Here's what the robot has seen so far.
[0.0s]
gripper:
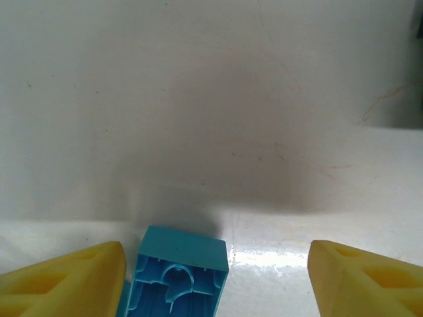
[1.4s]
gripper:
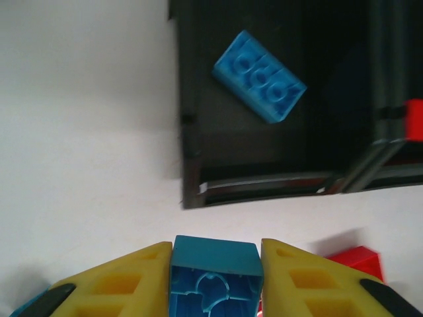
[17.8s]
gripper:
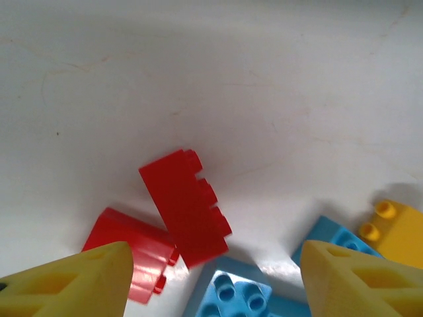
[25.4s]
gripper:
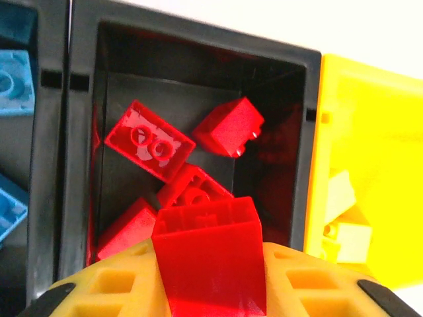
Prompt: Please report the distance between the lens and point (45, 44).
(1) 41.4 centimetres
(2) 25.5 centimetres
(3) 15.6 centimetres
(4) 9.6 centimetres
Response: 4

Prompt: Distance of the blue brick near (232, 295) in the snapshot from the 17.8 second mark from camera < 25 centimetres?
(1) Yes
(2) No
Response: 1

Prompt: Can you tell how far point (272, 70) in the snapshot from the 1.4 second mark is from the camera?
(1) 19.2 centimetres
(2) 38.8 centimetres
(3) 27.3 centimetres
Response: 1

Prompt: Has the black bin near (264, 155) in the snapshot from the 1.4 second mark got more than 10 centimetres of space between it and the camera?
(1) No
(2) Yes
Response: 2

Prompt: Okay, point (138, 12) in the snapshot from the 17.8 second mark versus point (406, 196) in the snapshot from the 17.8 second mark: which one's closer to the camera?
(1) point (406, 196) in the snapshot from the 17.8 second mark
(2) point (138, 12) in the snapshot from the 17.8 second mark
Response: 2

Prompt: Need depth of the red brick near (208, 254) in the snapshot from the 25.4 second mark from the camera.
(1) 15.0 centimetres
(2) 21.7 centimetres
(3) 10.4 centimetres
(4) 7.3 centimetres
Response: 4

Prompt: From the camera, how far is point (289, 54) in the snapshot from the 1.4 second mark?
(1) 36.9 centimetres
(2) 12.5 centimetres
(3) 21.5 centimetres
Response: 3

